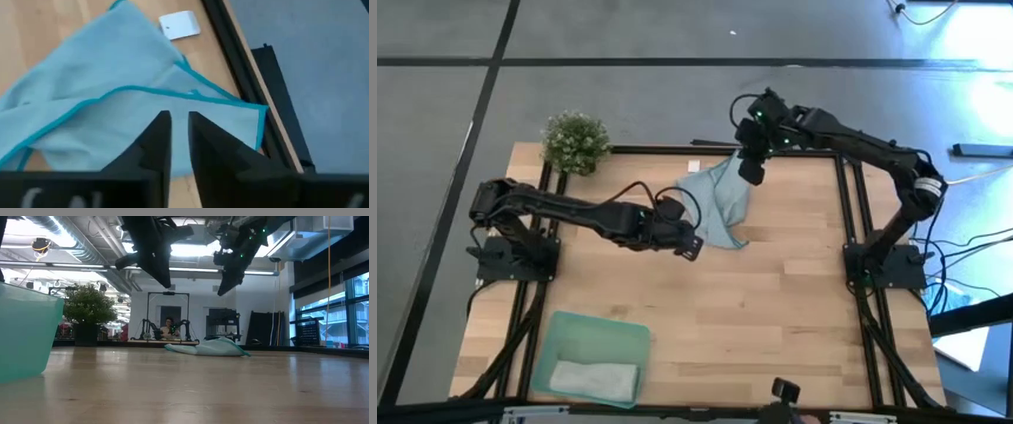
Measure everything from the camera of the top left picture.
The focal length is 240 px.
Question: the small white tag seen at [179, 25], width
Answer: Close to 5.0 cm.

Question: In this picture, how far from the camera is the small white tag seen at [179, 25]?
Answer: Somewhere near 32.0 cm.

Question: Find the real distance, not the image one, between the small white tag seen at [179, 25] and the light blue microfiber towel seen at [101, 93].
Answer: That's roughly 13.7 cm.

